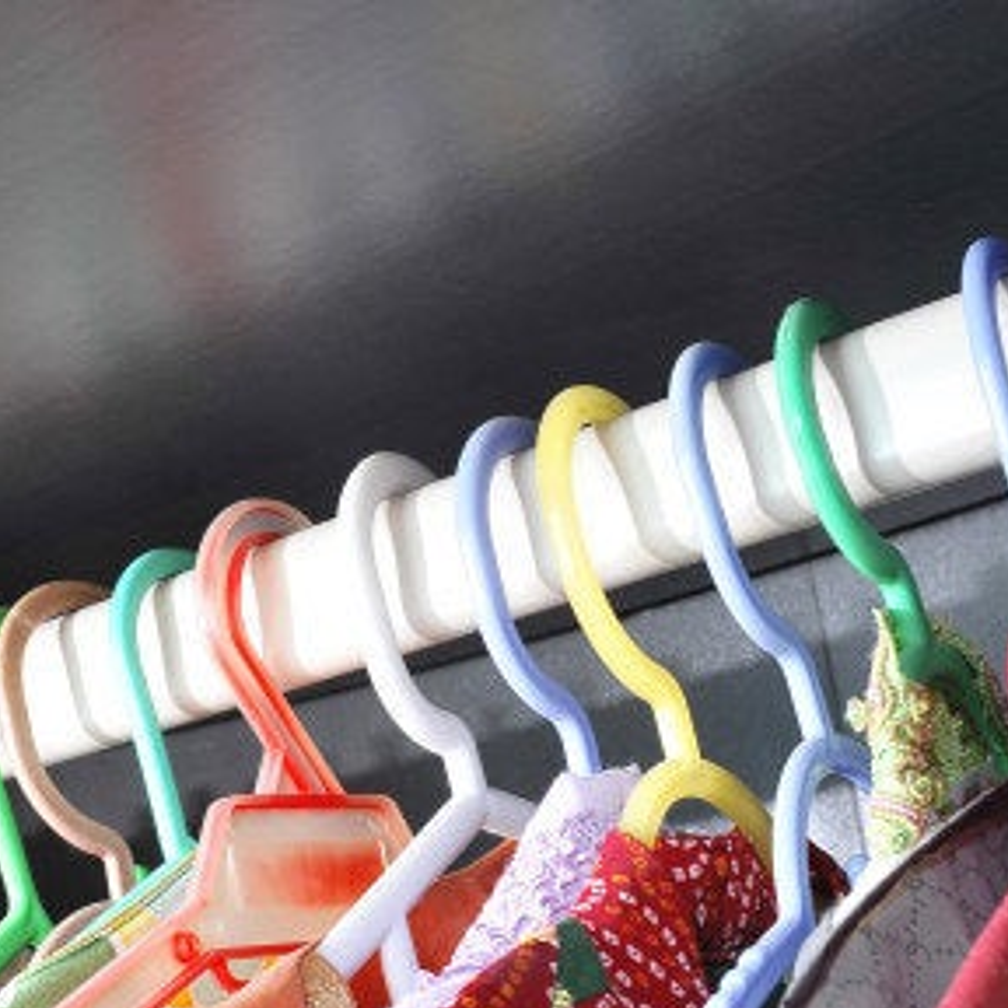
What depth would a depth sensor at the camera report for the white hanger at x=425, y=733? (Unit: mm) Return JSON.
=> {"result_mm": 1003}
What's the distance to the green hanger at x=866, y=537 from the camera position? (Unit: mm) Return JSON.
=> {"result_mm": 905}
